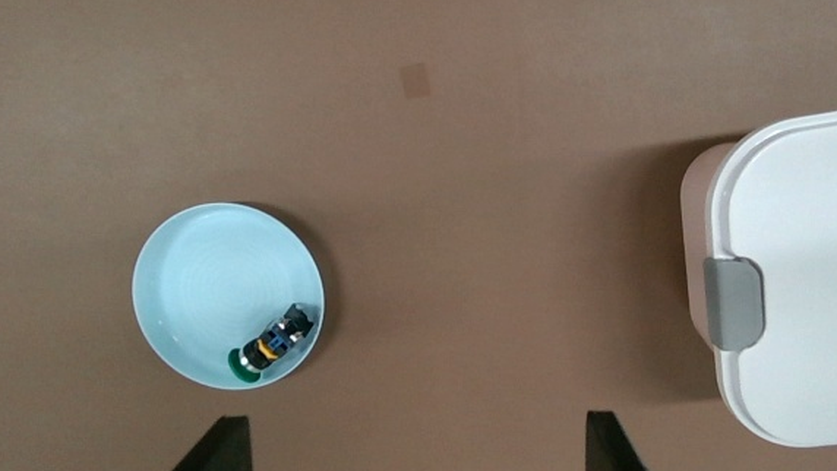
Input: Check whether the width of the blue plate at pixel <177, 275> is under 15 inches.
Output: yes
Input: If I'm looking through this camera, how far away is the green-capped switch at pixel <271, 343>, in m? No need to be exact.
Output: 0.52
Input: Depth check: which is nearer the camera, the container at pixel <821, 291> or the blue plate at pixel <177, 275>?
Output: container
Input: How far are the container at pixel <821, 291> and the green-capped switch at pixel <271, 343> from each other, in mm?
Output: 447
